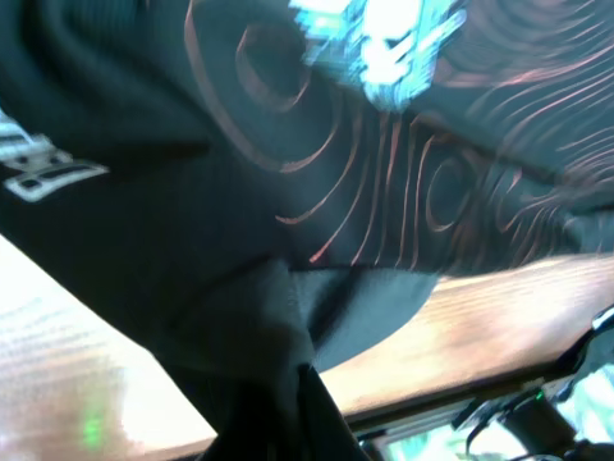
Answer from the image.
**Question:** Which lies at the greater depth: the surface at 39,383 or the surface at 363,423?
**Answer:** The surface at 363,423.

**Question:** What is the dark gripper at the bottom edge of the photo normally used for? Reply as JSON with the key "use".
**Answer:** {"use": "grasping and holding objects"}

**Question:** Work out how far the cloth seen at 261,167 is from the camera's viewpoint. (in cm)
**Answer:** 17.8cm.

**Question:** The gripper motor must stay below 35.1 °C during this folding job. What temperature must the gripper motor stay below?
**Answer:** The gripper motor must stay below 35.1 °C.

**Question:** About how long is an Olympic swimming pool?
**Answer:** An Olympic swimming pool is 50 metres long.

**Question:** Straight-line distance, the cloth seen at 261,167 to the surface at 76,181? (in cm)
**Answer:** 7.2cm.

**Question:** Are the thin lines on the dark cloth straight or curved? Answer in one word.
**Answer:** Curved

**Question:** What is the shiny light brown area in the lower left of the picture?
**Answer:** It is a smooth surface that looks like wood.

